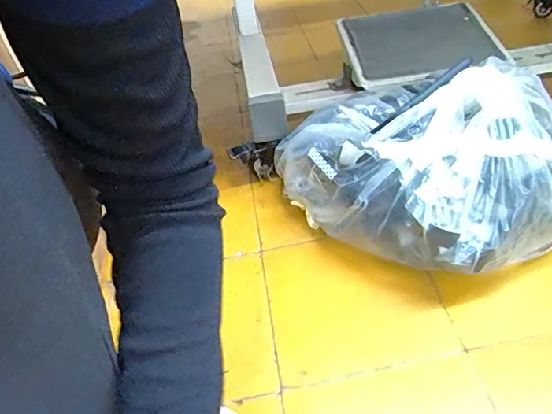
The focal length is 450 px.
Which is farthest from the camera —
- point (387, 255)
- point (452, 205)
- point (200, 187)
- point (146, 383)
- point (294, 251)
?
point (294, 251)

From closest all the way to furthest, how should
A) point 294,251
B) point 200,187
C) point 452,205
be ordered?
point 200,187, point 452,205, point 294,251

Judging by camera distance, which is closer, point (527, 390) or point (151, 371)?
point (151, 371)

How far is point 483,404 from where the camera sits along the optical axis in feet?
1.410

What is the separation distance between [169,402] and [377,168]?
34.1 centimetres

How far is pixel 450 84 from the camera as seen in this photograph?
506 millimetres

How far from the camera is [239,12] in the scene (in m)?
0.839

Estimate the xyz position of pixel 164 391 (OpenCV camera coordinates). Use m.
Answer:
(-0.062, 0.103, 0.253)

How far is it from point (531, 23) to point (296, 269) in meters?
1.103

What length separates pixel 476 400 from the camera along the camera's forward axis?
0.433 m

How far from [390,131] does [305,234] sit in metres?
0.190

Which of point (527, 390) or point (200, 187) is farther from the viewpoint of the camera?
point (527, 390)

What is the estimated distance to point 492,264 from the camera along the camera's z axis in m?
0.479

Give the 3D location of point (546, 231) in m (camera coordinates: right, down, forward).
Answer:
(0.311, 0.028, 0.494)

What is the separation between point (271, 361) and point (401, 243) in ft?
0.655

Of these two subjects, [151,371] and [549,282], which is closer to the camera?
[151,371]

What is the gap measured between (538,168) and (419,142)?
0.128 metres

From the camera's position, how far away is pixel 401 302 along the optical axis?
0.514 m

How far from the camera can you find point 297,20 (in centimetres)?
126.5

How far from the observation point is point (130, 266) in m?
0.263

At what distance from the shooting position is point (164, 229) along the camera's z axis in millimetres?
271

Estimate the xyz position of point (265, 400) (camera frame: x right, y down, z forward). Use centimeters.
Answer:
(-1.0, 19.7, 45.6)

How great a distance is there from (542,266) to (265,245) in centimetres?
34.8
